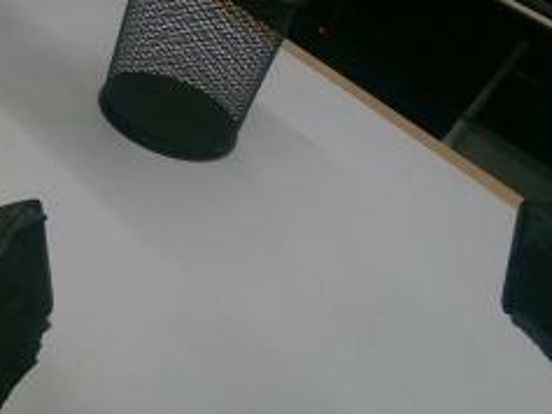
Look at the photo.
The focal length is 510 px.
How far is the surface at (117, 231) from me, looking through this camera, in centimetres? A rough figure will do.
Depth: 21 cm.
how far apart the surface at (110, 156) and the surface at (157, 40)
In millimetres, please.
Roughly 61 mm.
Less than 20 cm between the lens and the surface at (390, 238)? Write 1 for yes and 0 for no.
0
